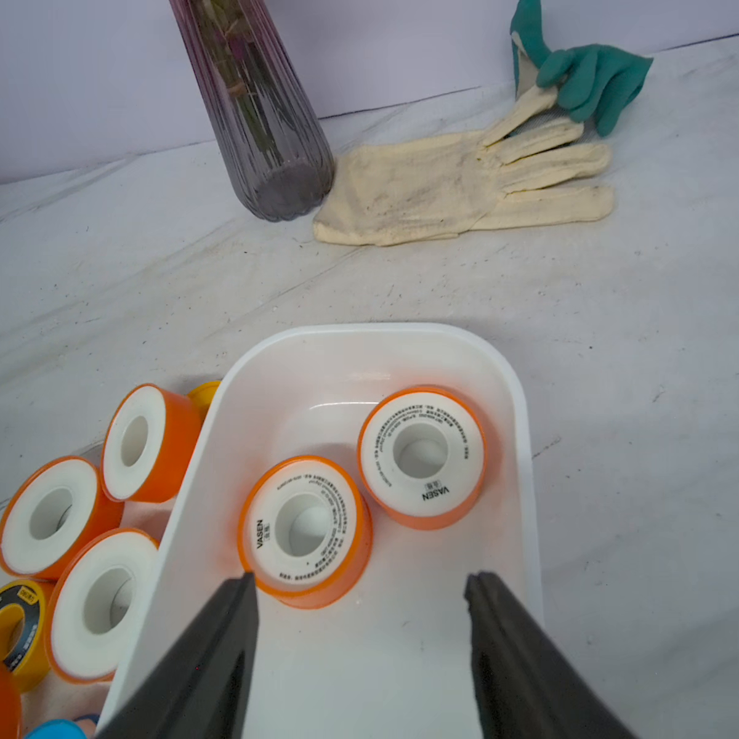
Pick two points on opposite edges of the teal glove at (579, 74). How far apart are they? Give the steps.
Real size ≈ 11.6 cm
Edges: (513, 40), (631, 102)
Apparent size = sqrt((631 - 513)^2 + (102 - 40)^2) = 133 px
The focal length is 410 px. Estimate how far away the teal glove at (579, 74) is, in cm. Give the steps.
Depth = focal length * real size / apparent size = 410 * 11.6 / 133 = 35.8 cm
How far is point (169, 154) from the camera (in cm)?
54.9
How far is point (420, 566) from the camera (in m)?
0.222
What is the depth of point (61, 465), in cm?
28.8
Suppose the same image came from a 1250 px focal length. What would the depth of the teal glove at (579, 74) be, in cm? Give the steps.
Depth = focal length * real size / apparent size = 1250 * 11.6 / 133 = 109.0 cm
